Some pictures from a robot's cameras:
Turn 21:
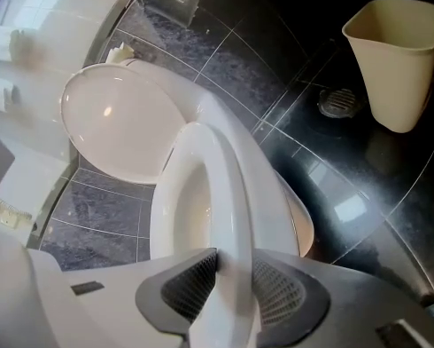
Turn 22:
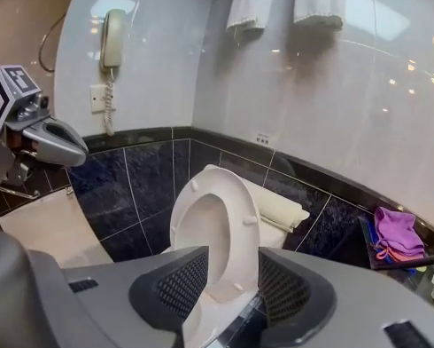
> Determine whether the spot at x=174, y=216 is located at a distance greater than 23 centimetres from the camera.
yes
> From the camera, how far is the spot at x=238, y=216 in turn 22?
About 31.3 centimetres.
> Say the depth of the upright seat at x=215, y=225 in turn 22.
It's roughly 40.6 centimetres from the lens.
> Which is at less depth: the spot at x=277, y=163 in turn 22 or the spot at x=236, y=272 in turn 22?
The spot at x=236, y=272 in turn 22 is closest.
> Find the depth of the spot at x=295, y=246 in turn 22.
The camera is 45.3 centimetres from the spot at x=295, y=246 in turn 22.
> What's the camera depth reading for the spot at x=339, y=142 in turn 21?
About 34.8 centimetres.
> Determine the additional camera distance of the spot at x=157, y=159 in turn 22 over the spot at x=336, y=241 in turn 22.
It's 29.8 centimetres deeper.
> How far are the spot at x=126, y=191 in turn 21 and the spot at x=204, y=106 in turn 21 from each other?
Looks like 64.9 centimetres.
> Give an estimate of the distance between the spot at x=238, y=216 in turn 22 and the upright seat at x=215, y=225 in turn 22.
I'd say 12.3 centimetres.
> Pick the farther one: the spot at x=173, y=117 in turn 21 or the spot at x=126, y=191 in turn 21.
The farther one is the spot at x=126, y=191 in turn 21.
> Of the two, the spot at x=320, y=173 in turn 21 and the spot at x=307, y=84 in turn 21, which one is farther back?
The spot at x=307, y=84 in turn 21 is more distant.
